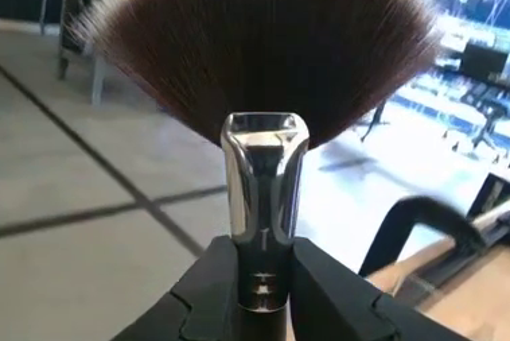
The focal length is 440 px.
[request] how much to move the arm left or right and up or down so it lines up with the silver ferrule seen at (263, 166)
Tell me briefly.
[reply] Needs 0.2 cm left and 2.7 cm up to point at the silver ferrule seen at (263, 166).
